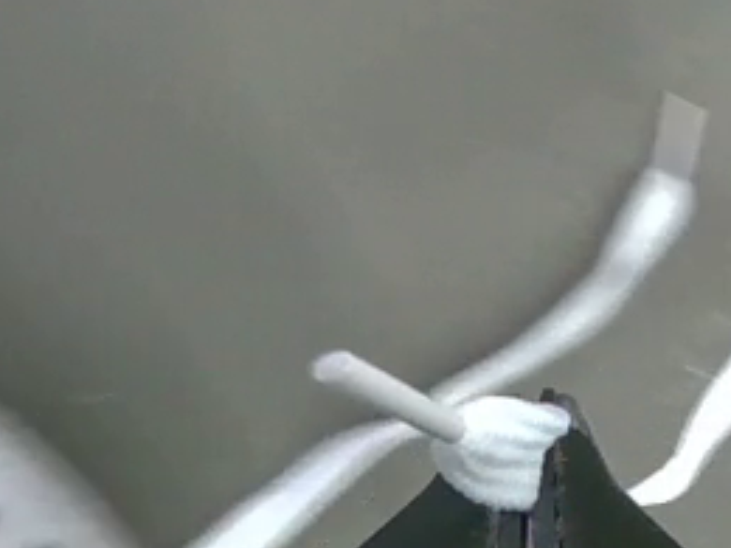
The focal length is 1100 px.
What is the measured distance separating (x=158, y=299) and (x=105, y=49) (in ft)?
0.166

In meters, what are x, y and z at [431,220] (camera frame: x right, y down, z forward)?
(0.014, -0.011, 0.234)

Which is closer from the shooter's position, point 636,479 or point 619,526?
point 619,526

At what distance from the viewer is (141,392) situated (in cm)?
22.7

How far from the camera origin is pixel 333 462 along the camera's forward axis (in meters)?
0.227

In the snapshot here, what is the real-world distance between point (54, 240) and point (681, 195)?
0.132m

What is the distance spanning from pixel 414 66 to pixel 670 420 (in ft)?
0.315

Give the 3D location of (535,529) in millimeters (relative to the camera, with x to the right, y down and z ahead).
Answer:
(15, 23, 98)

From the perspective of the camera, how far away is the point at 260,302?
23.0cm

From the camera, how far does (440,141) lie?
0.768 feet

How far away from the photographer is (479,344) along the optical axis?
0.769ft

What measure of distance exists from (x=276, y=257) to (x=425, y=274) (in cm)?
3.1

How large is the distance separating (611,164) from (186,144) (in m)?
0.090

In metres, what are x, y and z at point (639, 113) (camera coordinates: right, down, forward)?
(0.061, -0.036, 0.239)

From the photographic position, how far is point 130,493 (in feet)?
0.742

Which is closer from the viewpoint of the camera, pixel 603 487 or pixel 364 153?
pixel 603 487

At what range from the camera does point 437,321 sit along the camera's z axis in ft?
0.766

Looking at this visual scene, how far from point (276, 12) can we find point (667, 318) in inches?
4.20

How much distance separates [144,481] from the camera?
226mm

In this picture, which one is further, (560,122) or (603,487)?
(560,122)

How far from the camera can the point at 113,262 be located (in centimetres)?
22.7
